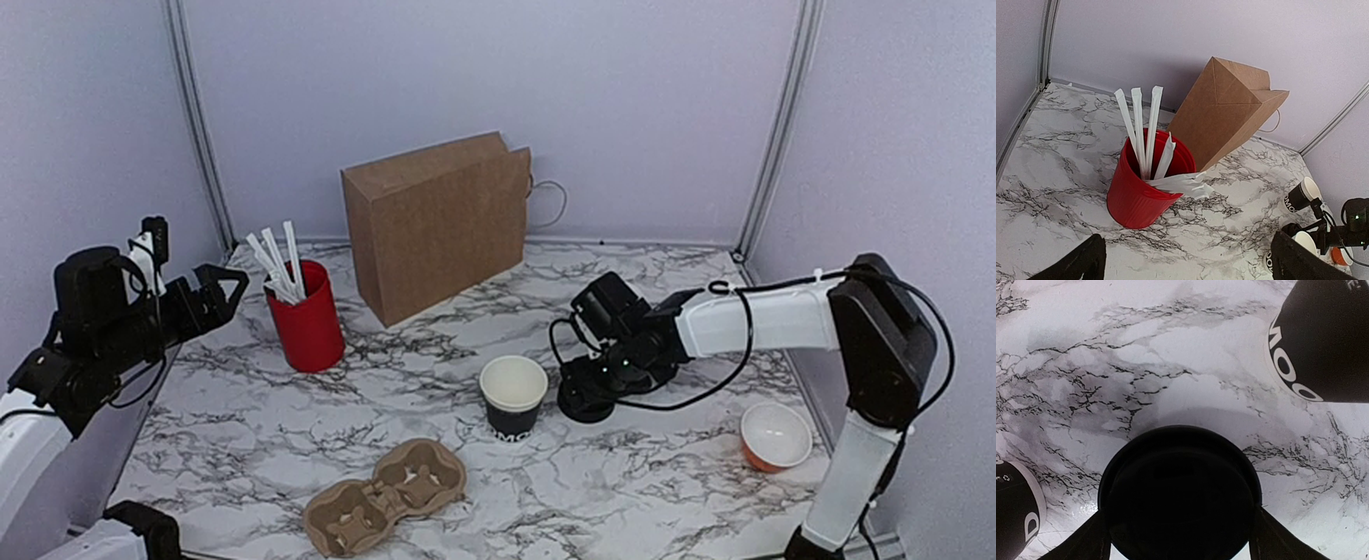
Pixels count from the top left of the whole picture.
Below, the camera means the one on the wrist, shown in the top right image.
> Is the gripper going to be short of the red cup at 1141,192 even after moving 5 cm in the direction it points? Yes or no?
Yes.
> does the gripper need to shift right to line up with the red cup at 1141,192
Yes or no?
No.
